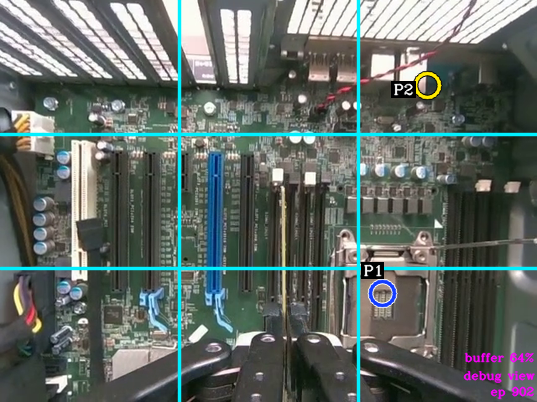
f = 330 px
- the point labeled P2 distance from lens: 225 millimeters.
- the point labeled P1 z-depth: 227 millimeters.
